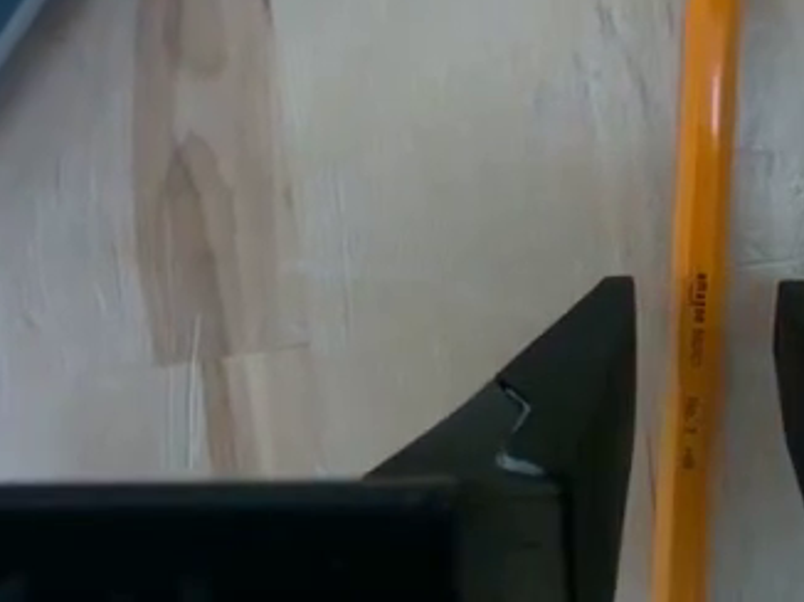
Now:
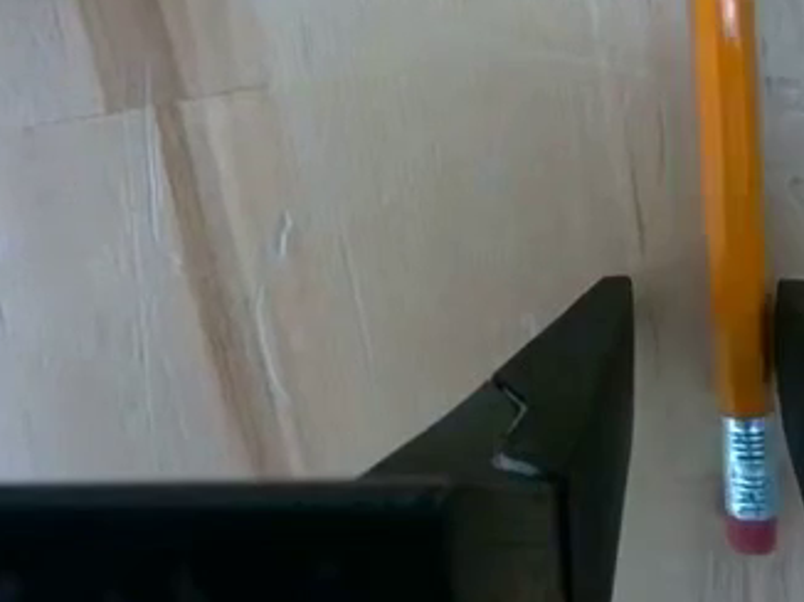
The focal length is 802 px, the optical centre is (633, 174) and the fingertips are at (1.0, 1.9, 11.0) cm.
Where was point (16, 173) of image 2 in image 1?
[64, 425]
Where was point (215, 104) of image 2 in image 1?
[258, 361]
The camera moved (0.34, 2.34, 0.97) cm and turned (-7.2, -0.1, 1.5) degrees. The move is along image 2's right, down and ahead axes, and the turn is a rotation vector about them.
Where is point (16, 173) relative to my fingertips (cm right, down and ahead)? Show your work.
Match in image 1: (64, 425)
Lens distortion: small
Corrected for the turn = (64, 425) rotated by (7.2, 0.1, -1.5) degrees = (89, 332)
Shift in y = 332 − 173 = 159 px
Pixels from centre = 332 − 174 = 158 px
Depth = (focal length × move down − pixels from centre × move ahead) / shift = (802 × 2.34 − 158 × 0.97) / 159 = (1876.68 − 153.26) / 159 = 1723.42 / 159 = 10.8 cm
Right of the camera = (x − centre x) × depth / focal length = (16 − 633) × 10.8 / 802 = -8.3 cm
Down from the camera = (y − centre y) × depth / focal length = (173 − 174) × 10.8 / 802 = 0.0 cm
From the fingertips = (right, down, depth) − fingertips = (-8.3, 0.0, 10.8) − (1.0, 1.9, 11.0) = (-9.3, -1.9, -0.2) cm
Between the fingers? no
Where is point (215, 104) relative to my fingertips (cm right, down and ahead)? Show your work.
Match in image 1: (258, 361)
Lens distortion: small
Corrected for the turn = (258, 361) rotated by (7.2, 0.1, -1.5) degrees = (271, 267)
Shift in y = 267 − 104 = 163 px
Pixels from centre = 267 − 174 = 93 px
Depth = (focal length × move down − pixels from centre × move ahead) / shift = (802 × 2.34 − 93 × 0.97) / 163 = (1876.68 − 90.21) / 163 = 1786.47 / 163 = 11.0 cm
Right of the camera = (x − centre x) × depth / focal length = (215 − 633) × 11.0 / 802 = -5.7 cm
Down from the camera = (y − centre y) × depth / focal length = (104 − 174) × 11.0 / 802 = -1.0 cm
From the fingertips = (right, down, depth) − fingertips = (-5.7, -1.0, 11.0) − (1.0, 1.9, 11.0) = (-6.7, -2.9, 0.0) cm
Between the fingers? no
